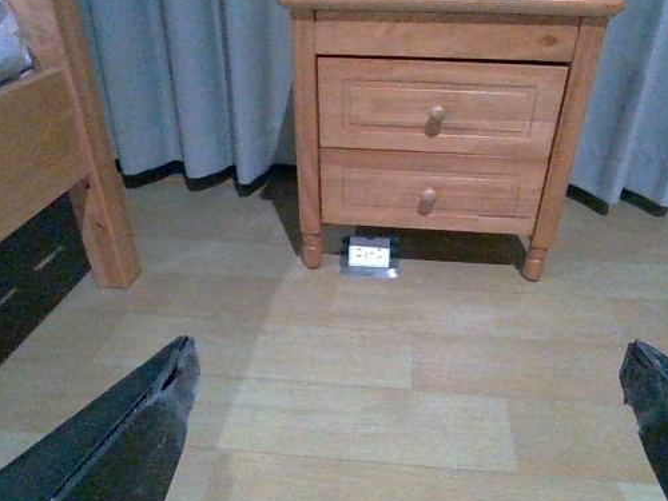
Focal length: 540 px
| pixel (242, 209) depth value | 49.1 inches. |
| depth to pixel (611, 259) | 41.4 inches. |
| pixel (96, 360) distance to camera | 32.8 inches. |
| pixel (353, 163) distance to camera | 34.7 inches. |
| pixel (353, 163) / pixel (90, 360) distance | 20.2 inches. |
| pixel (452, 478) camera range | 25.3 inches. |
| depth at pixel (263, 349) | 33.4 inches. |
